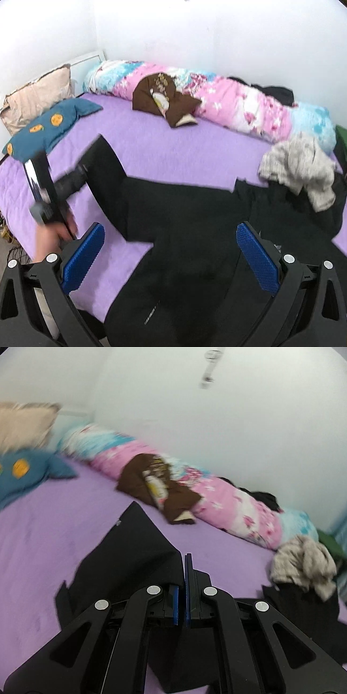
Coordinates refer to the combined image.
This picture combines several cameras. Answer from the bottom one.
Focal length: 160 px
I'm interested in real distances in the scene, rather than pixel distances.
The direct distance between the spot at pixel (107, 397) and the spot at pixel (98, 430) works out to 32.1 cm.
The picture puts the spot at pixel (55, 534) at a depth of 40.0 cm.
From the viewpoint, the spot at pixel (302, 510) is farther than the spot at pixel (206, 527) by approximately 22.8 cm.
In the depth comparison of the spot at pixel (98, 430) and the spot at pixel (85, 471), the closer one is the spot at pixel (85, 471).
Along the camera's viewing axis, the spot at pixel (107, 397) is 94.9 cm out.
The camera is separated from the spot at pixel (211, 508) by 80.9 cm.
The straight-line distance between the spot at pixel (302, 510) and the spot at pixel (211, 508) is 85.6 cm.
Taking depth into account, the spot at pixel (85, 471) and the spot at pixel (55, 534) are 56.5 cm apart.
